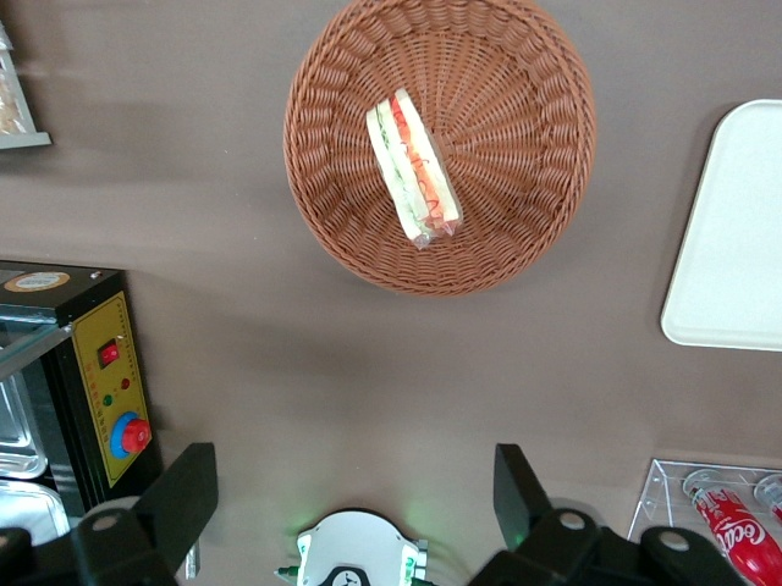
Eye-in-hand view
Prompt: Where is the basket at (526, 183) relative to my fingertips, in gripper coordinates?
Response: 15.3 cm right, then 11.7 cm up, then 35.8 cm forward.

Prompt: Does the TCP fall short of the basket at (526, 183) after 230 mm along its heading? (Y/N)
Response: Y.

